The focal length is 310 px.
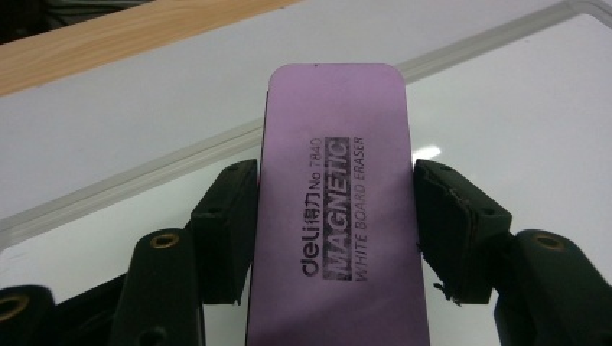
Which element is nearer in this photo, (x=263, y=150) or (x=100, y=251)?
(x=263, y=150)

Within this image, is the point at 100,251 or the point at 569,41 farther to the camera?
the point at 569,41

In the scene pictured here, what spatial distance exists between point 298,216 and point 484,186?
0.440ft

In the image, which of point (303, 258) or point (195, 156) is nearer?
point (303, 258)

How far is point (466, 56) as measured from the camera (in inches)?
8.66

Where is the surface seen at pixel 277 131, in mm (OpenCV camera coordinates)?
(-9, -13, 99)

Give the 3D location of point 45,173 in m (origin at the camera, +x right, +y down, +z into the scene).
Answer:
(-0.167, 0.000, 0.198)

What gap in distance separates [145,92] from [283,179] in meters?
0.184

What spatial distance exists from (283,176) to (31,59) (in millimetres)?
313

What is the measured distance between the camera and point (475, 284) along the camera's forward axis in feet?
0.222

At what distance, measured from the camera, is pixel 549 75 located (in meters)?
0.211

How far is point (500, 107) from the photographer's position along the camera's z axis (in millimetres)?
200

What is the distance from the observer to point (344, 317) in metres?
0.077

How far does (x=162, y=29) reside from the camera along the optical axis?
10.98 inches

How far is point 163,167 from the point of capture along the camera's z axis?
185 mm

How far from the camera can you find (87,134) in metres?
0.212

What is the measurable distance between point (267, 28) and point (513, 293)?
0.251 metres

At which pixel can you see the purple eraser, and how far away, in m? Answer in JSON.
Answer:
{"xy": [332, 209], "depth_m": 0.087}
